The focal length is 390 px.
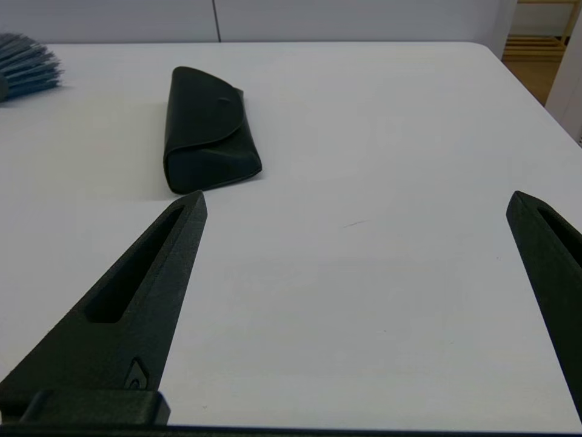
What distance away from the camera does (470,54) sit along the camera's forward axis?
57.0cm

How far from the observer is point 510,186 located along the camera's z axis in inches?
14.27

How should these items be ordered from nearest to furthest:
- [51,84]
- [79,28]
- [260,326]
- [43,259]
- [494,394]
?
[494,394] → [260,326] → [43,259] → [51,84] → [79,28]

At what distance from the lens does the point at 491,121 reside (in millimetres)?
442

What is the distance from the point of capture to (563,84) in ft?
3.744

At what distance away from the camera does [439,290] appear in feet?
0.940

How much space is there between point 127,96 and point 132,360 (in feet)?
1.664

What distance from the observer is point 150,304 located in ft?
0.309

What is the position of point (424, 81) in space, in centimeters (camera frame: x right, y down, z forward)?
(18.1, -18.5, 51.7)

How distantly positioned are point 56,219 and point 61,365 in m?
0.334

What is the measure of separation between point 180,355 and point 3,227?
0.718ft

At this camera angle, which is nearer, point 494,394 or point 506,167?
point 494,394

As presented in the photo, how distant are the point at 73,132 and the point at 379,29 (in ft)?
1.514

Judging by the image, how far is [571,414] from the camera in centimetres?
22.3

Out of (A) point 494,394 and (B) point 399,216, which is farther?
(B) point 399,216

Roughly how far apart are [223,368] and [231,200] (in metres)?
0.159

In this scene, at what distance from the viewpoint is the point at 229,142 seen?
0.379 meters

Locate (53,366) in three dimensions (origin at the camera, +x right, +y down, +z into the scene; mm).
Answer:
(-45, 28, 77)

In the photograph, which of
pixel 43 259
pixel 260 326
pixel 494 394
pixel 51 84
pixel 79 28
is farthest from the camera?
pixel 79 28

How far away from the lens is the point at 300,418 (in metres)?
0.235

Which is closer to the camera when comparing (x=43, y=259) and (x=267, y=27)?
(x=43, y=259)

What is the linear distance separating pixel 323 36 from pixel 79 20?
1.256ft

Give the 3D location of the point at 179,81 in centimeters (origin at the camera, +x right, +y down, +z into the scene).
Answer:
(-12.4, -15.2, 44.5)
